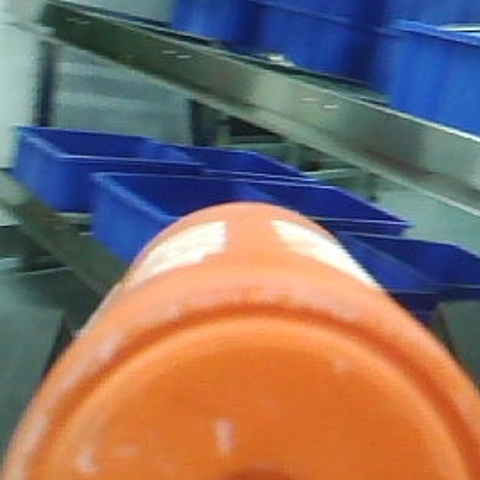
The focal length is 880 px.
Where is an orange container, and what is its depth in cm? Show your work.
Pixel: (257, 455)
Endpoints: (38, 391), (479, 391)
Apparent size = 479 − 38 = 441 px
Real size ≈ 4.0 cm
Depth = focal length × real size / apparent size = 880 × 4.0 / 441 = 8.0 cm
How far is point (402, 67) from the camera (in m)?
1.437
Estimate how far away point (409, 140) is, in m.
1.277
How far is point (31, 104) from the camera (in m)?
2.713
